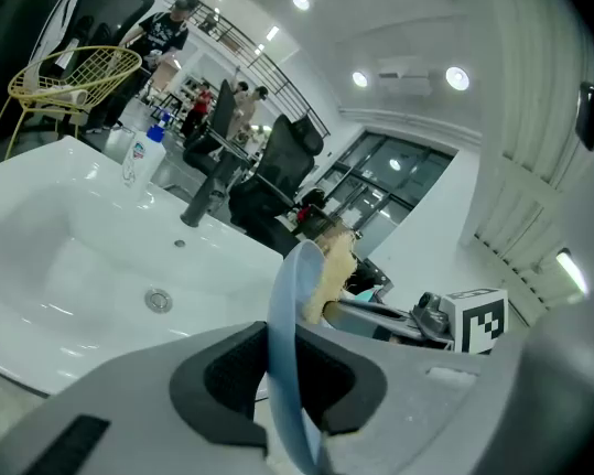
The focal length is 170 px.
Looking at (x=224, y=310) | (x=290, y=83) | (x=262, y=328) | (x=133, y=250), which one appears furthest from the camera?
(x=290, y=83)

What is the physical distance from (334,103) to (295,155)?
6012 mm

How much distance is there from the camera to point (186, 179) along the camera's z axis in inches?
66.97

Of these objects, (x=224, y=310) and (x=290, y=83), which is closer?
(x=224, y=310)

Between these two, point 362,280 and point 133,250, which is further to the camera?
point 362,280

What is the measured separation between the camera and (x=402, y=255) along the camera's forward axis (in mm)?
3111

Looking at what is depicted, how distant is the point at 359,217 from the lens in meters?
4.247

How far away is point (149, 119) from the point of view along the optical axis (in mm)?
2113

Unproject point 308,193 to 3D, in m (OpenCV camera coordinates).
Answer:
(0.348, -1.336, 4.968)

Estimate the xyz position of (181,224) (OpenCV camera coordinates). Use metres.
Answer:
(-0.243, -0.028, 0.300)

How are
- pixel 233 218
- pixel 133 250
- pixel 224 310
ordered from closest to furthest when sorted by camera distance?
pixel 133 250 < pixel 224 310 < pixel 233 218

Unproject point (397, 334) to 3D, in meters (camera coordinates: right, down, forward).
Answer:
(0.093, 0.087, 0.130)

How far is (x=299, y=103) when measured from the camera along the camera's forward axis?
15.370ft

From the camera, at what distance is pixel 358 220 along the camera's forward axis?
4.221 meters

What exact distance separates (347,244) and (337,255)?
1.5 cm

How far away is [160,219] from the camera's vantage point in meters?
0.259

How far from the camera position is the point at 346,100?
4.882m

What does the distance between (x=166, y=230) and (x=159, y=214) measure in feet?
0.124

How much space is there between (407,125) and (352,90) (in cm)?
210.0

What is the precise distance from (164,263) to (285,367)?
0.332 meters

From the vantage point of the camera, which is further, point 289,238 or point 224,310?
point 289,238

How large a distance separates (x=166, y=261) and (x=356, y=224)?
4343mm

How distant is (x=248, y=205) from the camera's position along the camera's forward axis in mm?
748
